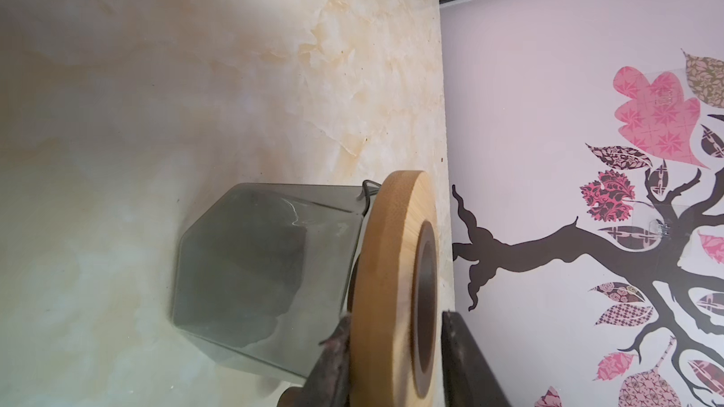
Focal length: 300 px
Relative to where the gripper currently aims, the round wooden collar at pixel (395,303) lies 0.000 m left and 0.024 m up.
